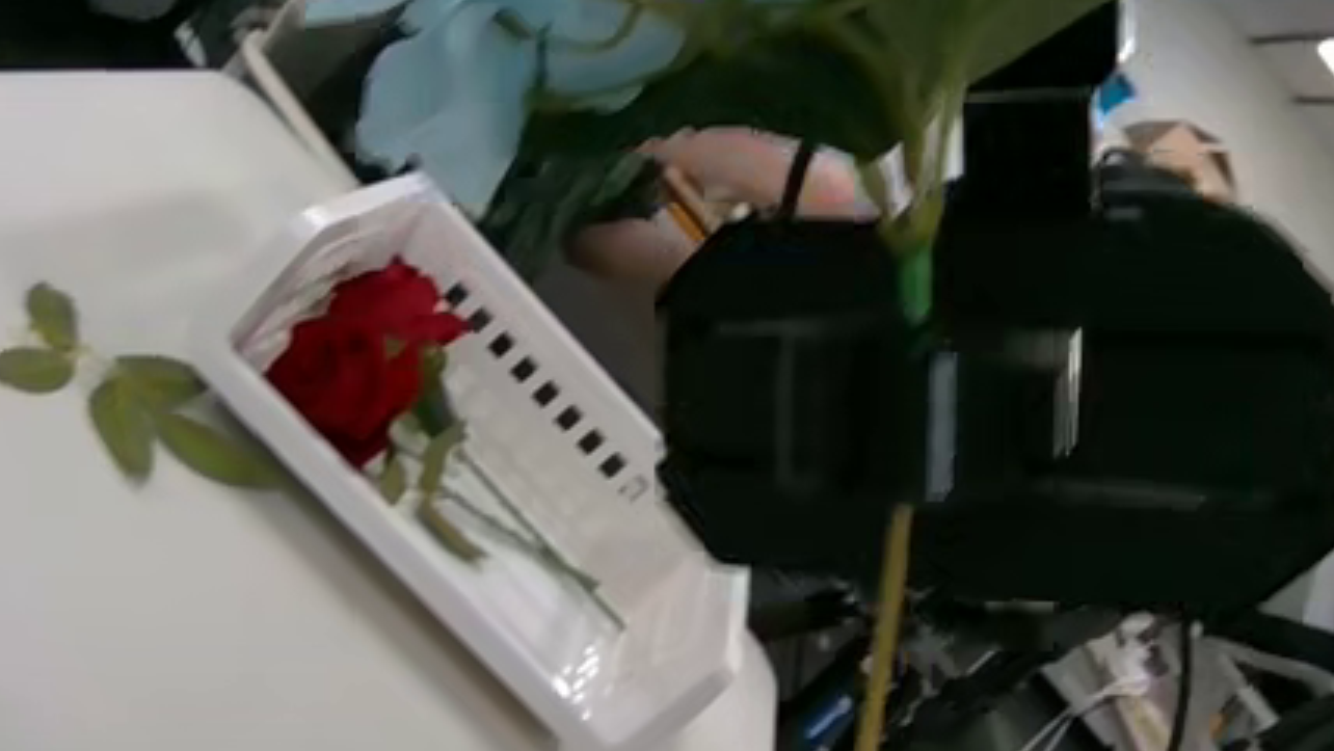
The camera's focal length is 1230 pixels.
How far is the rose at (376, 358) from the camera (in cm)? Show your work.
Real span ≈ 7.3 cm
Endpoints: (327, 308), (415, 397)
Span in pixels = √((415 - 327)² + (397 - 308)²) = 125 px
Depth = focal length × real span / span in pixels = 1230 × 7.3 / 125 = 71.8 cm
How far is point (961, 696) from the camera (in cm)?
125.9
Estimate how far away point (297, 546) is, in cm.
67.0
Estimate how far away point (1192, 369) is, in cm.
20.0
